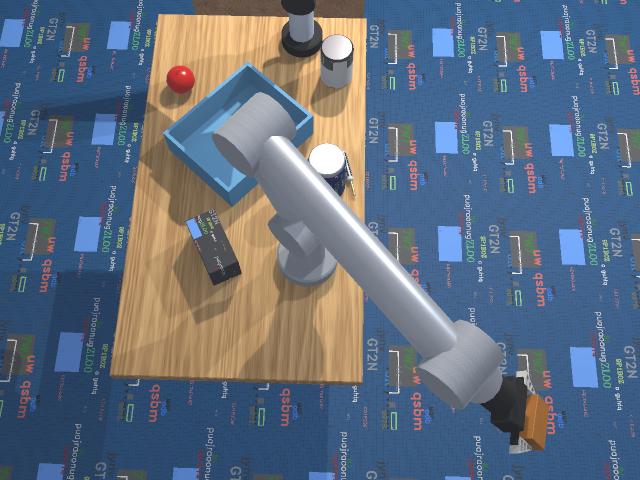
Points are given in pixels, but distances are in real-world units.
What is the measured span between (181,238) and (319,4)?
1045mm

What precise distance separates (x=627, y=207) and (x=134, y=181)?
1660mm

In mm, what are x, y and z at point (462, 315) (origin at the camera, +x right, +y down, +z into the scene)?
(450, 239, 2449)

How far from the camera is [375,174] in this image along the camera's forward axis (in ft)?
8.661

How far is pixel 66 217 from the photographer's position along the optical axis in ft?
8.485

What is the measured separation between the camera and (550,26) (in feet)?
9.408

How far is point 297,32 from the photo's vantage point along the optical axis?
1767 mm

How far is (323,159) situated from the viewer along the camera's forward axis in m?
1.579

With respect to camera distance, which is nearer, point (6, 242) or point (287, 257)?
point (287, 257)

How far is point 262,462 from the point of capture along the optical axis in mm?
2283

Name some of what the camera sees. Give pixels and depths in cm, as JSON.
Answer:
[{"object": "box", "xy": [213, 247], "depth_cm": 156.5}, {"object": "block", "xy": [535, 422], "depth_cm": 134.6}]

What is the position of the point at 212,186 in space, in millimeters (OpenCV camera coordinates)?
(-233, -116, 1677)

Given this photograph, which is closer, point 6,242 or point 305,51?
point 305,51

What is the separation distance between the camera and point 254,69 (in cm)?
172.3

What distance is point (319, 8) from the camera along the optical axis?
2.374 metres

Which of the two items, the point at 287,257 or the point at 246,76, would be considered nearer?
the point at 287,257

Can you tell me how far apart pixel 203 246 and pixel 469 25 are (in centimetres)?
172.6

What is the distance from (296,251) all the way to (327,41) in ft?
1.750
